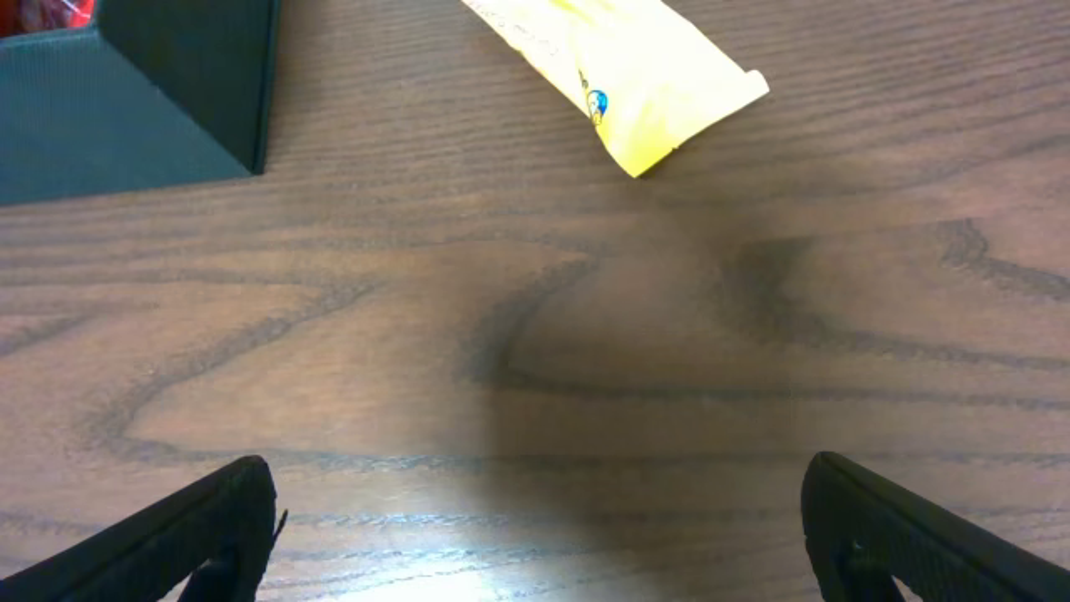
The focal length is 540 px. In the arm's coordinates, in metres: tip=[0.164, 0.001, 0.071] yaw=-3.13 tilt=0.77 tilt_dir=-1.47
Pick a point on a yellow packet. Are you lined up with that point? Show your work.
Yellow packet: pixel (626, 57)
Spot straight below the gripper: (552, 493)
Offset right in the picture ≈ 0.029 m
Offset up in the picture ≈ 0.143 m
Picture right, in the arm's axes = (cos(yaw), sin(yaw)) = (cos(-3.13), sin(-3.13)) = (-1.000, -0.012)
Picture up, in the arm's axes = (-sin(yaw), cos(yaw)) = (0.012, -1.000)
Move = offset right × picture right + offset up × picture up = 0.029 × (-1.000, -0.012) + 0.143 × (0.012, -1.000) = (-0.027, -0.143) m
Goal = tip + move = (0.164, 0.001) + (-0.027, -0.143) = (0.137, -0.142) m
Length of the move = √((-0.027)² + (-0.143)²) = 0.146 m
Lined up (within 0.02 m)? 0.146 ≥ 0.02, so no
